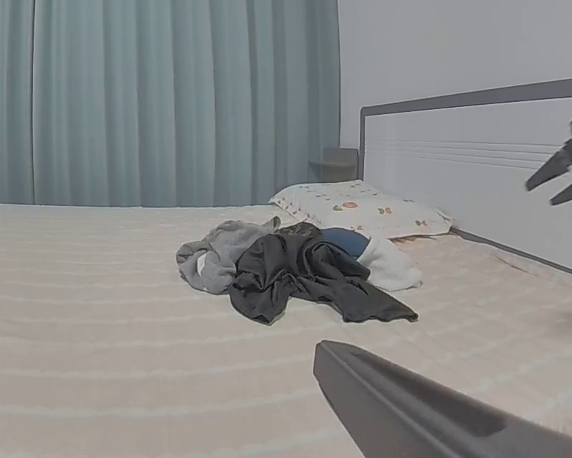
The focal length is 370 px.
Point (180, 180) and point (391, 125): which one is nearer to the camera?

point (391, 125)

Say how far point (391, 125) is from point (126, 189). Report lengths in meters.

1.3

Is the camera closer to point (456, 1) than to point (126, 189)? (Y/N)

Y

camera distance: point (379, 207) less than point (150, 4)? (Y/N)

Y

From this vantage point, how far off is point (52, 1)? Report lengths in meters.

1.4

